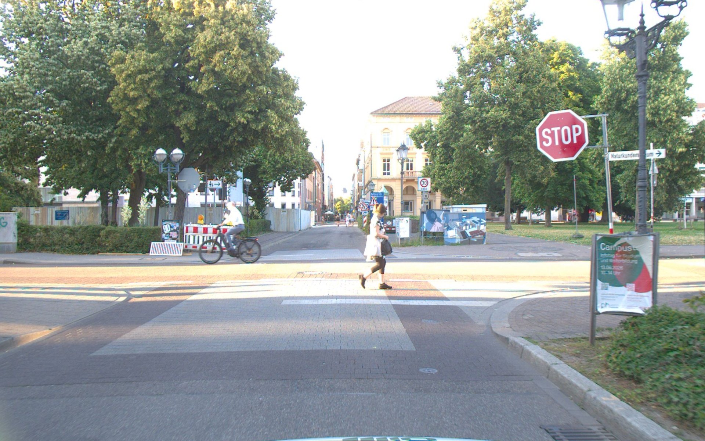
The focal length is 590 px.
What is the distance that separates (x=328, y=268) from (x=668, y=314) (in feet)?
35.6

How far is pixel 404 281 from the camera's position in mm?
13147

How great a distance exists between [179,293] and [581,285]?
849 cm

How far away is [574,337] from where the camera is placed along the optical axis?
23.4ft

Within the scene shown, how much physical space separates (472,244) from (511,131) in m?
13.3

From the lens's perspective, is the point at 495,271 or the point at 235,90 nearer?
the point at 495,271

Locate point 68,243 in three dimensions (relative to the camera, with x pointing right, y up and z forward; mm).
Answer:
(-10783, -949, 22085)

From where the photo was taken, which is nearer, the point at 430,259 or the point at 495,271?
the point at 495,271

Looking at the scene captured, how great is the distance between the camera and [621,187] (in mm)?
29736

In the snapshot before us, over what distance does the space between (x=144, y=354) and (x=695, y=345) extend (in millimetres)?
5581

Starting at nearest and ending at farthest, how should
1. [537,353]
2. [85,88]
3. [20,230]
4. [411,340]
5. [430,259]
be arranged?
[537,353] < [411,340] < [430,259] < [20,230] < [85,88]

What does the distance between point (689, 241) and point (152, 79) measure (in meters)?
23.2

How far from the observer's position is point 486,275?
47.7 ft

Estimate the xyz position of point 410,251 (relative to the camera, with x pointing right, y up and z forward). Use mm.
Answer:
(2092, -1319, 23801)

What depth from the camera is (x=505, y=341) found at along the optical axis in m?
7.45

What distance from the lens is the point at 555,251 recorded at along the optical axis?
2186 centimetres

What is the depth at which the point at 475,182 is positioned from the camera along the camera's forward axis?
60.4m

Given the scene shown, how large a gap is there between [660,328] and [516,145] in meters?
33.3

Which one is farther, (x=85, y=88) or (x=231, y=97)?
(x=231, y=97)

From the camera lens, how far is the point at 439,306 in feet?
32.8

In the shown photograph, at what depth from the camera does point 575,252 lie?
70.6ft

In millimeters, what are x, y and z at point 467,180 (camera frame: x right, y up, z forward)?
(11043, 3524, 59626)

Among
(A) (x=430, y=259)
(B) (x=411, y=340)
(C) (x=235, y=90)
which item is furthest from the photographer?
(C) (x=235, y=90)
